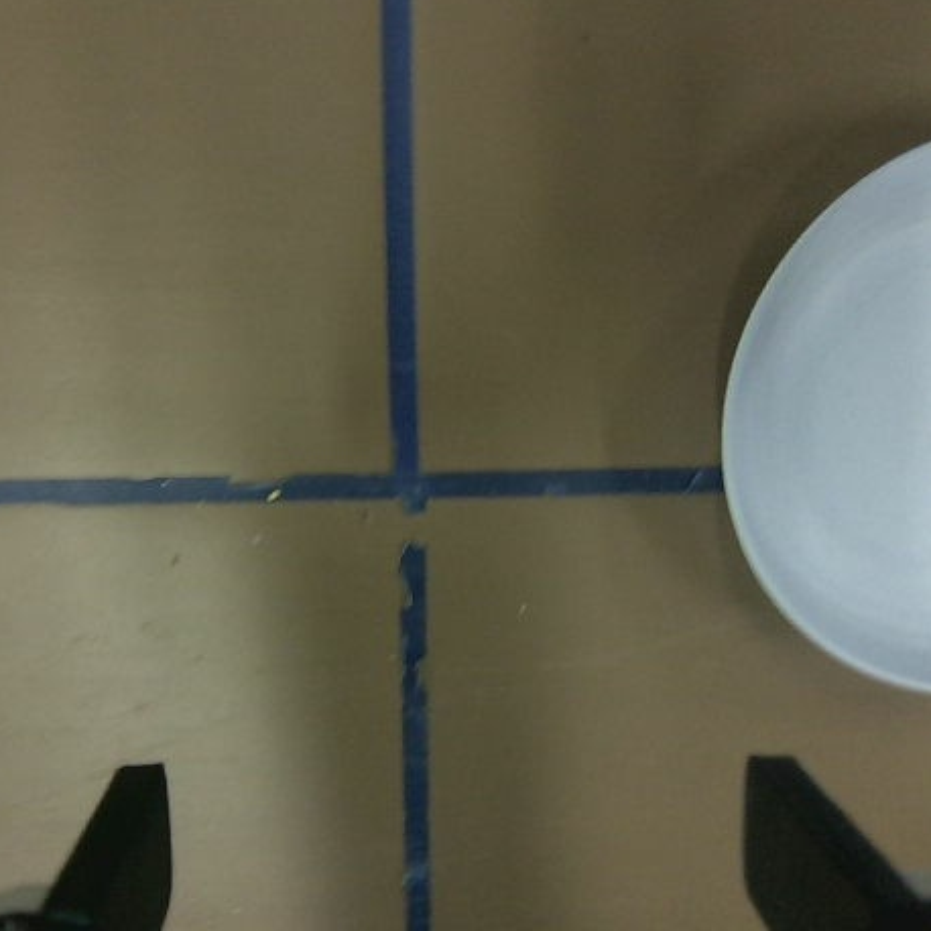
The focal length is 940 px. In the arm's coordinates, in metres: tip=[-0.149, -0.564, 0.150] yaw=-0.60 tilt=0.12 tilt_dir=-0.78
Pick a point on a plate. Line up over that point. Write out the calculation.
Plate: at (873, 387)
Where the gripper would land: (352, 540)
Offset right in the image ≈ 0.189 m
Offset up in the image ≈ 0.050 m
Image right, in the arm's axes = (cos(yaw), sin(yaw)) = (cos(-0.60), sin(-0.60)) = (0.825, -0.565)
Image up, in the arm's axes = (-sin(yaw), cos(yaw)) = (0.565, 0.825)
Move = offset right × image right + offset up × image up = 0.189 × (0.825, -0.565) + 0.050 × (0.565, 0.825) = (0.184, -0.066) m
Target = tip + move = (-0.149, -0.564) + (0.184, -0.066) = (0.035, -0.630) m
Length of the move = √(0.184² + (-0.066)²) = 0.195 m
Lined up before moving (within 0.02 m)? 0.195 ≥ 0.02, so no
